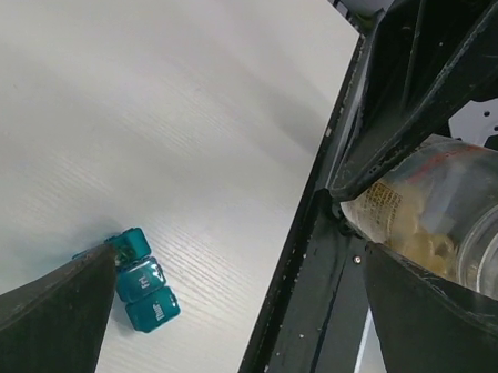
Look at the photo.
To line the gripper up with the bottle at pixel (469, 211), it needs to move 6.9 cm right.
